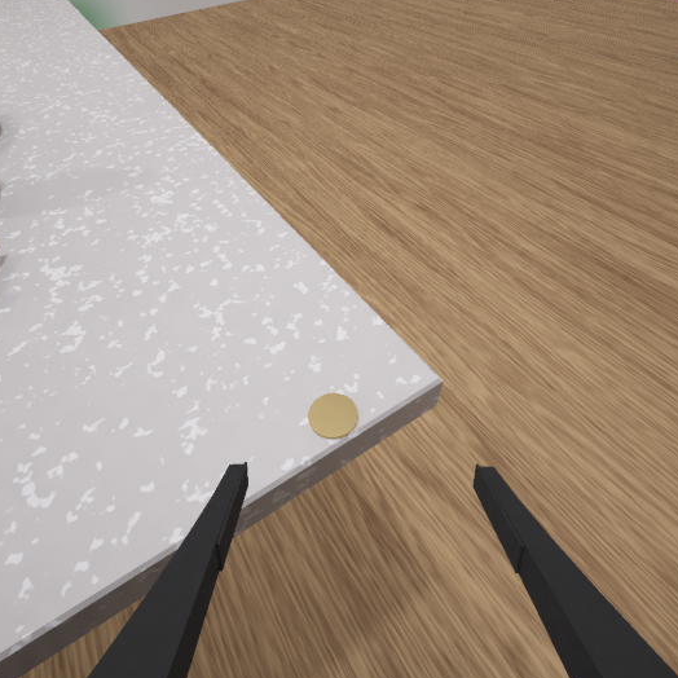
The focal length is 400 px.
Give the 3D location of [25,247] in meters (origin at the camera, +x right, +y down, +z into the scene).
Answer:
(-0.239, -0.070, 0.302)

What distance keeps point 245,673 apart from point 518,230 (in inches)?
58.10

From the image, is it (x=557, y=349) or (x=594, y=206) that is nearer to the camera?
(x=557, y=349)

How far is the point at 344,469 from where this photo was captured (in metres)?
0.937

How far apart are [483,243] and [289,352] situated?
1352 mm

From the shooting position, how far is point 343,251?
1429mm

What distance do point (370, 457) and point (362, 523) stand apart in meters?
0.147

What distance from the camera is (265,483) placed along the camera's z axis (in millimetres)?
182

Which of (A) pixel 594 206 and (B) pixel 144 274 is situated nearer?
(B) pixel 144 274

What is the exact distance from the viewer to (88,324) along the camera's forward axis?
0.249 metres

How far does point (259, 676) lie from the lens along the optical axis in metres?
0.712

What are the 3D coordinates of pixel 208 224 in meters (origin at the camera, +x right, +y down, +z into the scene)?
(-0.101, -0.089, 0.310)

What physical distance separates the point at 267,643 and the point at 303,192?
4.957ft

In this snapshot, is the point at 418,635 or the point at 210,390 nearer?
the point at 210,390

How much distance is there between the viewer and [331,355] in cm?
22.5

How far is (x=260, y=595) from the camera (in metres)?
0.787

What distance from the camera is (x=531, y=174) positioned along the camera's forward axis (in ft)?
5.545
